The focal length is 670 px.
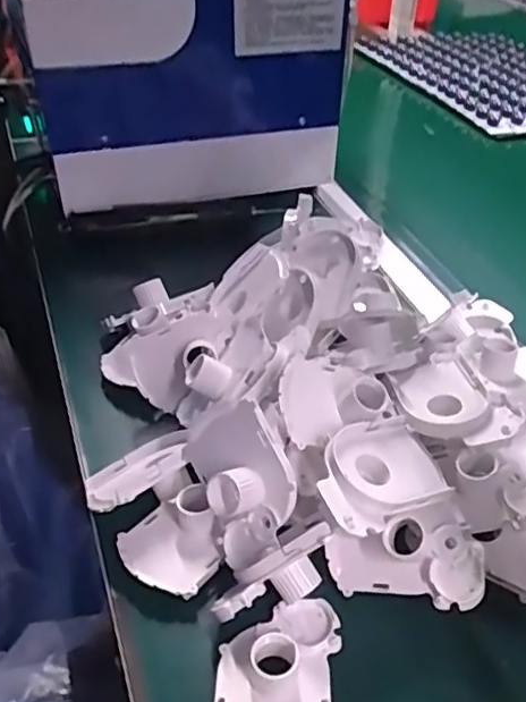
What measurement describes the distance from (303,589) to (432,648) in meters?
0.086

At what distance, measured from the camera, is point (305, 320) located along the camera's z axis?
525 millimetres

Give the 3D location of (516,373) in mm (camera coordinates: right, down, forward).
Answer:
(196, 18, 501)

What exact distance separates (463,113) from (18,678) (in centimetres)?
94.9

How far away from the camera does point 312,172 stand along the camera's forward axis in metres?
0.806

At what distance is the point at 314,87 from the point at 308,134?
0.175 feet

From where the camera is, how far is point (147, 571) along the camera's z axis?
43.2 cm

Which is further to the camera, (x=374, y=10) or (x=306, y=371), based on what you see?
(x=374, y=10)

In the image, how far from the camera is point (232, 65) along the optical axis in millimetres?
671

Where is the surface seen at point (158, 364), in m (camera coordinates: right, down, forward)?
(-0.083, 0.012, 0.542)

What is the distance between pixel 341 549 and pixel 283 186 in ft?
1.643

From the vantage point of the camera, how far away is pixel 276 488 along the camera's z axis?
0.409 meters

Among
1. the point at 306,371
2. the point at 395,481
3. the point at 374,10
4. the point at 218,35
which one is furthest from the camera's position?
the point at 374,10

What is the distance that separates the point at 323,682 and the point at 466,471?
16.1cm

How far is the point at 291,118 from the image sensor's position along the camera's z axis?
0.736 meters

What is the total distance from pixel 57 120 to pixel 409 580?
2.139 feet

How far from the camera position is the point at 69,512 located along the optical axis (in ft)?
2.115

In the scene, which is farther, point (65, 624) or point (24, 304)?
point (24, 304)

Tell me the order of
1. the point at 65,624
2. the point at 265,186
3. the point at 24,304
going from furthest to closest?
the point at 24,304 > the point at 265,186 > the point at 65,624

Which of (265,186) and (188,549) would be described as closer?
(188,549)

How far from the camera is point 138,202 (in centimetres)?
77.3

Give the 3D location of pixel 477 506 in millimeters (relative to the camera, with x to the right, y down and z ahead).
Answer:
(141, 102, 422)

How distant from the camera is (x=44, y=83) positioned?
67.1cm
